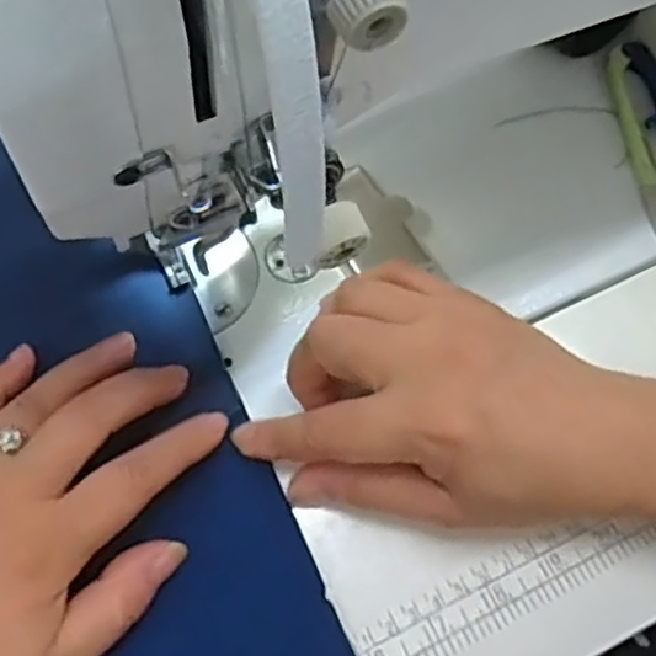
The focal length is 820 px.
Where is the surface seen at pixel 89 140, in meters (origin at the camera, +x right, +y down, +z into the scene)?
(-0.058, -0.046, 0.194)

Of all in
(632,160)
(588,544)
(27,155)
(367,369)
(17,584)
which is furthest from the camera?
(632,160)

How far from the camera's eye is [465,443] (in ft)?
0.923

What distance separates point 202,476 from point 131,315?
7.5cm

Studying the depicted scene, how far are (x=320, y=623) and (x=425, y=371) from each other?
0.338 ft

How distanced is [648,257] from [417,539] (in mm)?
173

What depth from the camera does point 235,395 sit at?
0.343m

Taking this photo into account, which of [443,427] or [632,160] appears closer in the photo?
[443,427]

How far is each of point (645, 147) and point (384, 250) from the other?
142mm

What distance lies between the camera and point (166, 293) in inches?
13.78

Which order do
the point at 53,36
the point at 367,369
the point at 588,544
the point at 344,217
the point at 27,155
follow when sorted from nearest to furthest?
the point at 53,36 < the point at 27,155 < the point at 344,217 < the point at 367,369 < the point at 588,544

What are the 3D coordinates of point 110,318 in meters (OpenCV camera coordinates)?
(-0.093, -0.004, 0.345)

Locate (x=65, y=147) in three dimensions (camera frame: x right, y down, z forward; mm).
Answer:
(-64, -44, 193)

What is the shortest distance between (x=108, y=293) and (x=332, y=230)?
155mm

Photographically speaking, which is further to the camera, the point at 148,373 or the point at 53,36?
the point at 148,373

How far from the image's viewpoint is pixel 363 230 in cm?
23.2

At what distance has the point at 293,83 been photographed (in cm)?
14.8

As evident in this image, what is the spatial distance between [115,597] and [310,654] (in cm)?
7.4

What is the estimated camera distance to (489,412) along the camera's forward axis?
284 millimetres

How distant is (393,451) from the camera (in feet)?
0.947

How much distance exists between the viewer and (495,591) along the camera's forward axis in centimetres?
32.2

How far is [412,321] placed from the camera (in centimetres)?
29.5

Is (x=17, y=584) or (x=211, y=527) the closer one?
(x=17, y=584)
